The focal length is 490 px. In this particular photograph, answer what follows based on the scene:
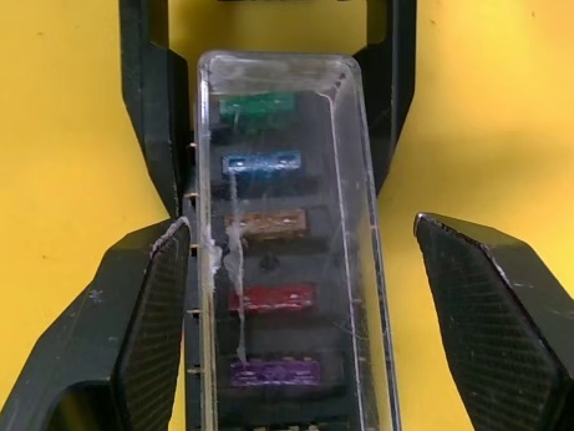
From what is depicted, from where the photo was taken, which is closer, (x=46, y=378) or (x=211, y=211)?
(x=46, y=378)

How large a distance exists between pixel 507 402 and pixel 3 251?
142mm

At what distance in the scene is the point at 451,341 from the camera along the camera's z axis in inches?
3.51

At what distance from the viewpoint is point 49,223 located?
148 millimetres

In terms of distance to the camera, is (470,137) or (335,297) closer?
(335,297)

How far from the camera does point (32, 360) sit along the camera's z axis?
5.9 centimetres

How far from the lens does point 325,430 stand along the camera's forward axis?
0.110m

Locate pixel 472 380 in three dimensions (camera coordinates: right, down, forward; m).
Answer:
(0.030, 0.026, 0.080)

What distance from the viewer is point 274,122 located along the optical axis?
0.120m

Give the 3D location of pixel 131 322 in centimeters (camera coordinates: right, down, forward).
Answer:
(-2.0, 1.4, 6.3)

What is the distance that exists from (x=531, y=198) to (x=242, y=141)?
9.9 cm

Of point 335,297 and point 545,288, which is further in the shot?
point 335,297

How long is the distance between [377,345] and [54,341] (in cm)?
8.0

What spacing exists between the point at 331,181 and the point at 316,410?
0.054 meters

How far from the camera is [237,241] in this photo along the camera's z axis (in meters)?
0.116

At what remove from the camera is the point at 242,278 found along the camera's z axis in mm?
115

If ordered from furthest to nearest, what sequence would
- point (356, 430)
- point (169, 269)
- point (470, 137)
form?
point (470, 137) → point (356, 430) → point (169, 269)

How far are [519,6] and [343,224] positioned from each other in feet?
0.390

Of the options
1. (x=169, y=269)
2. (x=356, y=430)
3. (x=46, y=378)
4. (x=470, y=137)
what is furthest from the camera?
(x=470, y=137)

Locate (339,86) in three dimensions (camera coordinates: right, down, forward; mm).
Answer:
(13, -32, 120)

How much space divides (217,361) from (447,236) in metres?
0.059

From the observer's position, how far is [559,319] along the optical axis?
0.065 metres

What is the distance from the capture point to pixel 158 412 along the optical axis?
0.072 meters
